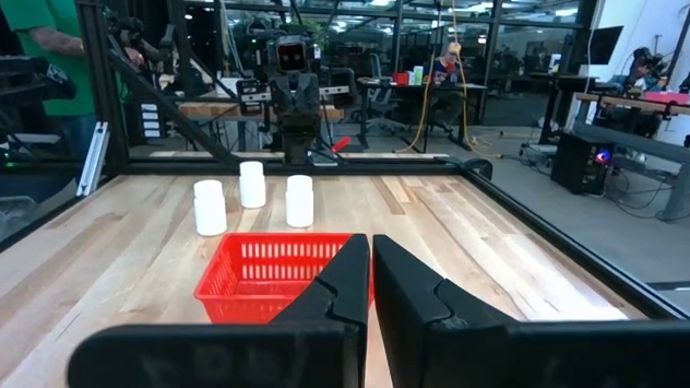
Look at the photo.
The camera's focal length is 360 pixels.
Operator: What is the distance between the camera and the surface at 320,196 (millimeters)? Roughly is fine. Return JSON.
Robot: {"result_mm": 639}
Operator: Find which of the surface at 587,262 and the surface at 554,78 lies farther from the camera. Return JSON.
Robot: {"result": "surface at 554,78"}
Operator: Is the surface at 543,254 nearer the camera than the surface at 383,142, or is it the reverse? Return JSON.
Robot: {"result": "surface at 543,254"}
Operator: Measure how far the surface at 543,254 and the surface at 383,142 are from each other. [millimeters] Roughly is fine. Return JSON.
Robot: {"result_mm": 3517}
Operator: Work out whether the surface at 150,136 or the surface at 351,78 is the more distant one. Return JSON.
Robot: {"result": "surface at 150,136"}
